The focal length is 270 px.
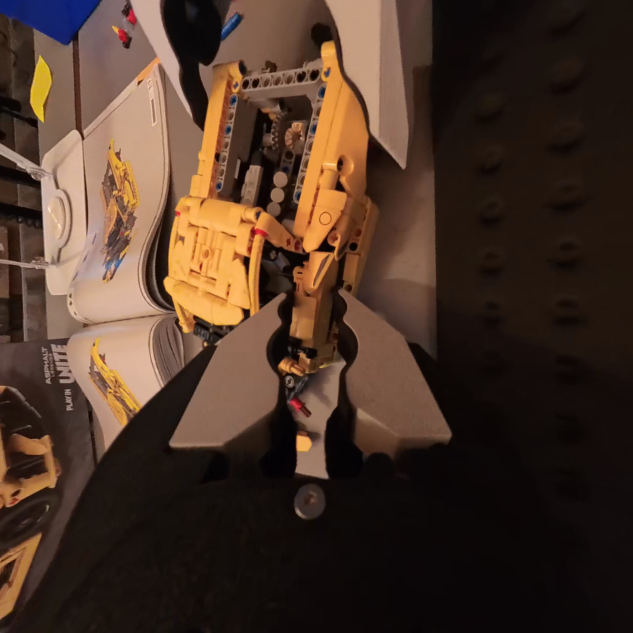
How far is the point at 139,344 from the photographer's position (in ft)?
0.825

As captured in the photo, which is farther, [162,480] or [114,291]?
[114,291]

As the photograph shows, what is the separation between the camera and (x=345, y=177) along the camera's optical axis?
0.124 meters

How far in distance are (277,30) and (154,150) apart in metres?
0.166

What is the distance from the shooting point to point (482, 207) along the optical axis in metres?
0.116

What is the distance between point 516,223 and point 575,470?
99 millimetres

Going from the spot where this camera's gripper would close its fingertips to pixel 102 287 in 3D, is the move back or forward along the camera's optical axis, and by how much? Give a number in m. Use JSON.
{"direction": "forward", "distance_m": 0.129}

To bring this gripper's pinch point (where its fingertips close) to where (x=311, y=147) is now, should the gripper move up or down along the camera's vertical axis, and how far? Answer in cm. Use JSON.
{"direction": "up", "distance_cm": 7.1}

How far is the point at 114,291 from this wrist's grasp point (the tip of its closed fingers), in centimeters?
23.4

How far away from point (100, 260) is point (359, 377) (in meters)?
0.351

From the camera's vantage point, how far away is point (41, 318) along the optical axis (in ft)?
8.191

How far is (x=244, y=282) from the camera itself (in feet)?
0.424

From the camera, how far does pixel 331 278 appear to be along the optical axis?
14.6 cm

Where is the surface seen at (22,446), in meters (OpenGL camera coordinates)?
(-0.362, -0.161, -0.327)

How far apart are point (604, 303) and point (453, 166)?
0.081 m

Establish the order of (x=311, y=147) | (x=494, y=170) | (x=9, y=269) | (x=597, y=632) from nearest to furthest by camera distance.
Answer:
1. (x=597, y=632)
2. (x=494, y=170)
3. (x=311, y=147)
4. (x=9, y=269)

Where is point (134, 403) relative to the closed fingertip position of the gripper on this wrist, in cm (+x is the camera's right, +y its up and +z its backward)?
(-19.9, -10.9, -13.7)

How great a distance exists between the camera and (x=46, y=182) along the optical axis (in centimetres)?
42.5

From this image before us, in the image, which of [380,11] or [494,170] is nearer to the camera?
[380,11]

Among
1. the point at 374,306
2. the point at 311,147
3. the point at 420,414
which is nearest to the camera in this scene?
the point at 420,414

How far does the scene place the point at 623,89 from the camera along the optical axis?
8.9 centimetres

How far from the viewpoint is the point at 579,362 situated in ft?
0.325

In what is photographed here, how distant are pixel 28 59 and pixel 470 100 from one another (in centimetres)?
372.0

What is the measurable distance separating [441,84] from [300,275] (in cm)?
11.1

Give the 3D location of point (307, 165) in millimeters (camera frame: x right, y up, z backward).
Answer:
(-4, 73, -128)

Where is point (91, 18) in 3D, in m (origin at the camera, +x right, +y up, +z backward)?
(-0.284, 0.375, -0.335)

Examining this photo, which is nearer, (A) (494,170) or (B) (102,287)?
(A) (494,170)
